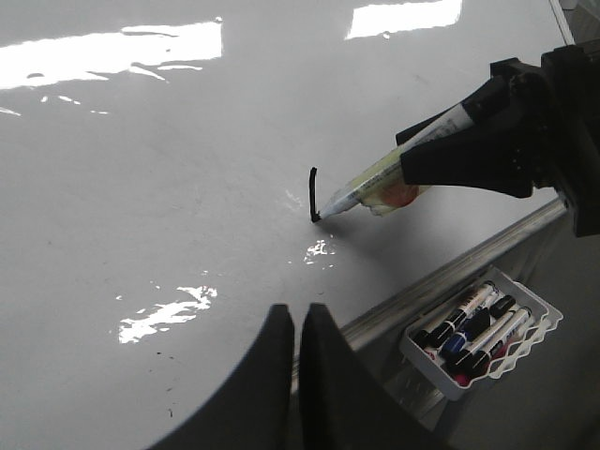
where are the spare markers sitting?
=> The markers are in the white tray next to the board.
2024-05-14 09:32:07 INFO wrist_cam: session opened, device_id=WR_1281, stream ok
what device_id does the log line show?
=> WR_1281
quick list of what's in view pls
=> whiteboard, black gripper, held marker-like object, tray of markers
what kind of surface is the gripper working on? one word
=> Whiteboard
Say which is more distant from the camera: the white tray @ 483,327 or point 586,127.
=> That's the white tray @ 483,327.
